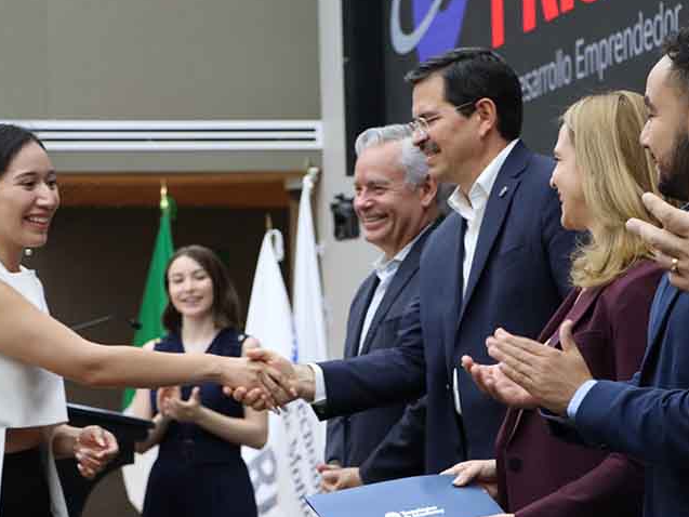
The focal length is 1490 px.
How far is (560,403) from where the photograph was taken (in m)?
2.31

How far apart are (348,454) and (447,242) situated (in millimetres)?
798

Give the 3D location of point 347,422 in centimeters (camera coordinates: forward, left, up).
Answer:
(403, -1, -44)

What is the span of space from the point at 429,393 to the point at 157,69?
19.5ft

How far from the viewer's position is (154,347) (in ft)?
20.8

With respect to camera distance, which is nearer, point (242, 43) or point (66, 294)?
point (242, 43)

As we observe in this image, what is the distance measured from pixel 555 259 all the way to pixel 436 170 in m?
0.49

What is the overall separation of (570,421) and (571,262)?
31.5 inches

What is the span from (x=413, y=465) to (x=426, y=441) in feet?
0.81

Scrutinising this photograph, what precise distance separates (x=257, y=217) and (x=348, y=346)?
24.4 ft

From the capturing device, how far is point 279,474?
7158mm

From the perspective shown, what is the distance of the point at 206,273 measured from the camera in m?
6.20

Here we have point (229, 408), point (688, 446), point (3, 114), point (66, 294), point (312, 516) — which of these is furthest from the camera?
point (66, 294)

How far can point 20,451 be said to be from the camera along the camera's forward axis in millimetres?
3286

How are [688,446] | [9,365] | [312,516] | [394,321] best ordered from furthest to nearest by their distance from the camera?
[312,516] > [394,321] > [9,365] > [688,446]

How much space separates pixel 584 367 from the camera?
2329mm

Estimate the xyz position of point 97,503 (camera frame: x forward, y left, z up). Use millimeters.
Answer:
(10945, 1813, -1801)

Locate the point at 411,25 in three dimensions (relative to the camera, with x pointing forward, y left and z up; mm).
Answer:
(6827, -309, 1072)

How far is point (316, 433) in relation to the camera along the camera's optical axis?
23.0 ft

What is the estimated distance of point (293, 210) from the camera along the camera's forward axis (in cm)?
969

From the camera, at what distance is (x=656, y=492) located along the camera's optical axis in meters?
2.24

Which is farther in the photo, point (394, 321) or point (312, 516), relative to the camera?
point (312, 516)
